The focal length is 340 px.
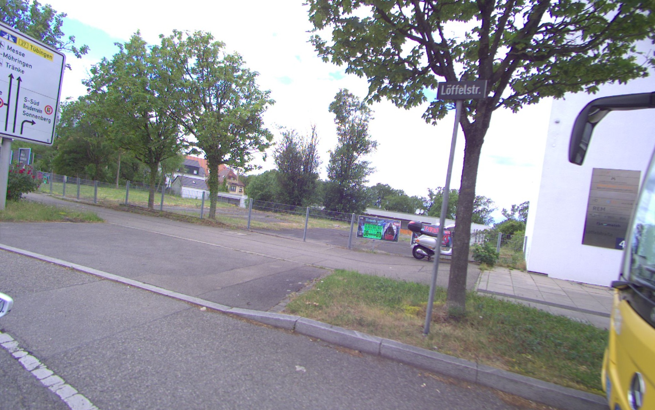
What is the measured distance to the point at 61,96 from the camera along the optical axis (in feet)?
42.6

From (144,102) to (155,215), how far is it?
4.58m

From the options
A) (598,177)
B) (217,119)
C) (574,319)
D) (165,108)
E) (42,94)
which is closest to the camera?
(574,319)

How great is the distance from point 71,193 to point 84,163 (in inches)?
1940

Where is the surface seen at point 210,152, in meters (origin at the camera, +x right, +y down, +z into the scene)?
(-5.21, -2.61, 14.83)

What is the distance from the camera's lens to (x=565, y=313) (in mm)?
5584

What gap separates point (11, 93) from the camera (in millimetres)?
9825

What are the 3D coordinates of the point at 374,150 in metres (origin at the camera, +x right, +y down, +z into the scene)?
(5.04, -6.81, 37.25)

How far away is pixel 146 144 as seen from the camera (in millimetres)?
16242

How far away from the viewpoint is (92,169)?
5751cm

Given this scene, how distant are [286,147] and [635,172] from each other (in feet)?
104

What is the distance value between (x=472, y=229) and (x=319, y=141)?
36077 millimetres

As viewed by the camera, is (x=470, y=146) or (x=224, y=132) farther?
(x=224, y=132)

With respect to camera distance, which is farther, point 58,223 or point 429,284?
point 58,223

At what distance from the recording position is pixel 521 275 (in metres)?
9.23

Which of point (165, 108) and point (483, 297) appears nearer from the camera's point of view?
point (483, 297)

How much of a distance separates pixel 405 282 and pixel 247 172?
36.5 feet

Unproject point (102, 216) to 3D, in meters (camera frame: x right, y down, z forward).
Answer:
(-8.43, 0.09, 12.50)

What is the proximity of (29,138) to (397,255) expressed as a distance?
12.2 m

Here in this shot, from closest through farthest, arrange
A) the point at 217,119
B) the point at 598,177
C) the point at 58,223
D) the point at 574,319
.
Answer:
the point at 574,319
the point at 598,177
the point at 58,223
the point at 217,119

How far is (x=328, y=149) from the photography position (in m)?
37.3

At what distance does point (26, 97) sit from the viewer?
33.7ft

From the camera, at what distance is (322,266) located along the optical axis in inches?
301
